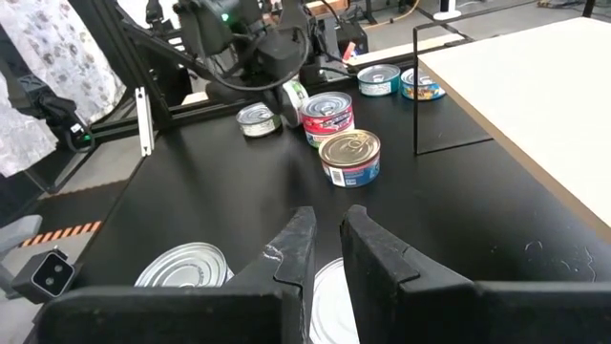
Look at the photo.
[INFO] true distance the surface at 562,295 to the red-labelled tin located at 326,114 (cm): 46
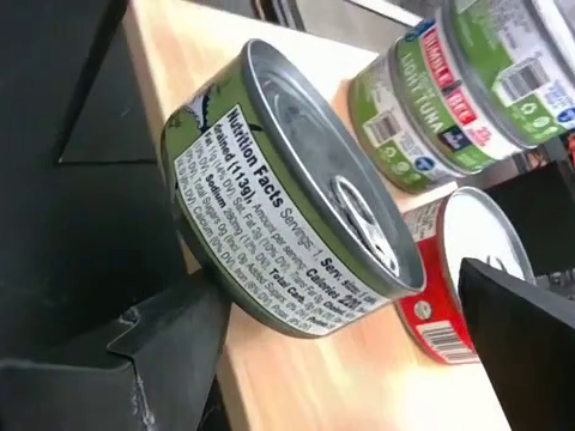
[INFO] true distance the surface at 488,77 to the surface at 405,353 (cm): 13
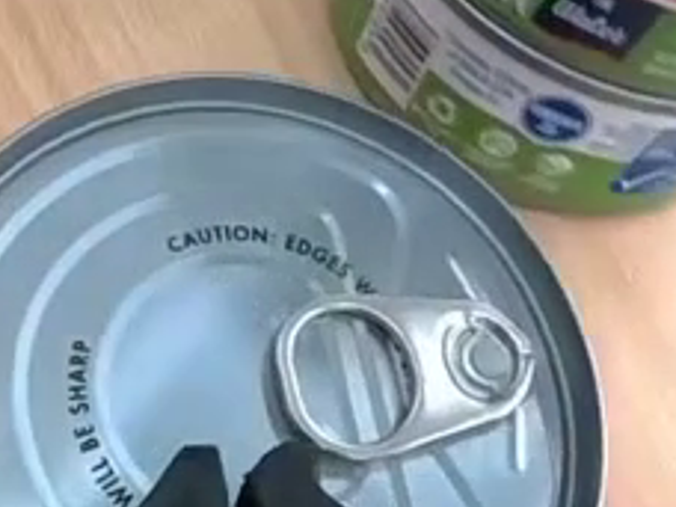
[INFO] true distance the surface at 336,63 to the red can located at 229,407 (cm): 8
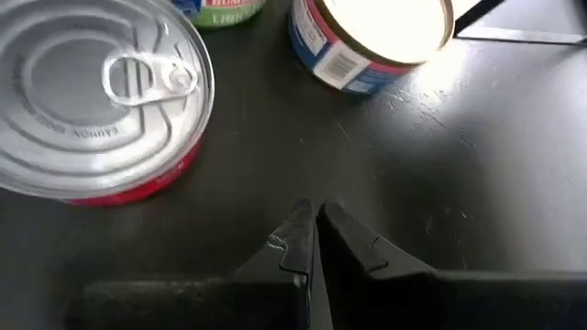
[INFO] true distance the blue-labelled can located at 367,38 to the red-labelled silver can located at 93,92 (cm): 11
